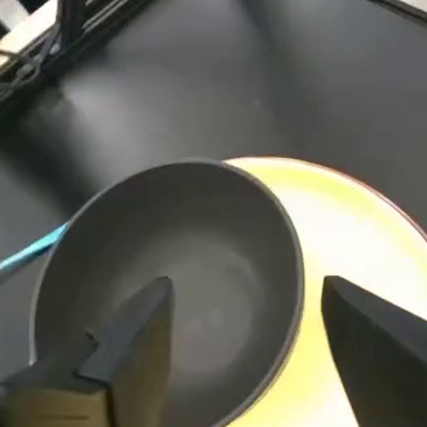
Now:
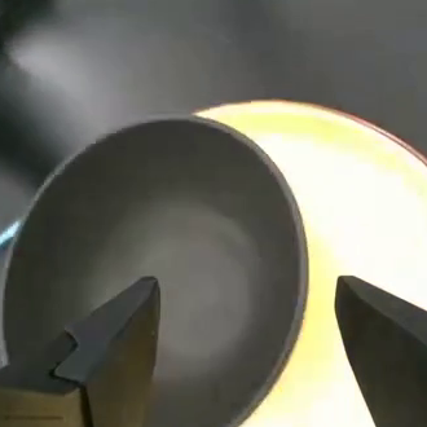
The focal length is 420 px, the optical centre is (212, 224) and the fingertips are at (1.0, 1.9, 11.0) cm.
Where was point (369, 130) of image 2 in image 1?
[367, 191]
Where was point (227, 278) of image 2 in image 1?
[231, 304]
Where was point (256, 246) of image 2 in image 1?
[261, 276]
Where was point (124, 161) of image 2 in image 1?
[156, 195]
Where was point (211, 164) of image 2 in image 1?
[231, 205]
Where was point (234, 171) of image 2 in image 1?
[247, 211]
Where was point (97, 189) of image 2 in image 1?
[128, 216]
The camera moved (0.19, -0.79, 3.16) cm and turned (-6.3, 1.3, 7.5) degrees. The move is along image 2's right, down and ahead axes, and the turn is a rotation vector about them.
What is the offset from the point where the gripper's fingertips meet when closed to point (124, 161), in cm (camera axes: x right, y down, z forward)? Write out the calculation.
Same point in image 1: (156, 195)
Lens distortion: small
Corrected for the turn = (156, 195) rotated by (6.3, -1.3, -7.5) degrees = (139, 156)
Parallax in x = 139 - 124 = 15 px
Pixels from centre = 139 - 212 = -73 px
Depth = (focal length * move right - pixels from centre * move ahead) / parallax = (420 * 0.19 - (-73) * 3.16) / 15 = (79.8 - (-230.68)) / 15 = 310.48 / 15 = 20.7 cm
Right of the camera = (x - centre x) * depth / focal length = (124 - 212) * 20.7 / 420 = -4.3 cm
Down from the camera = (y - centre y) * depth / focal length = (161 - 224) * 20.7 / 420 = -3.1 cm
From the fingertips = (right, down, depth) - fingertips = (-4.3, -3.1, 20.7) - (1.0, 1.9, 11.0) = (-5.3, -5.0, 9.7) cm
Between the fingers? no
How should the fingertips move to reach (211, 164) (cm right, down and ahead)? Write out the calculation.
Same point in image 1: (231, 205)
Lens distortion: small
Corrected for the turn = (231, 205) rotated by (6.3, -1.3, -7.5) degrees = (216, 157)
Parallax in y = 157 - 164 = -7 px, too small to triangulate
Depth ≈ 19.5 cm
Right of the camera = (x - centre x) * depth / focal length = (211 - 212) * 19.5 / 420 = 0.0 cm
Down from the camera = (y - centre y) * depth / focal length = (164 - 224) * 19.5 / 420 = -2.8 cm
From the fingertips = (right, down, depth) - fingertips = (0.0, -2.8, 19.5) - (1.0, 1.9, 11.0) = (-1.0, -4.7, 8.5) cm
Between the fingers? no
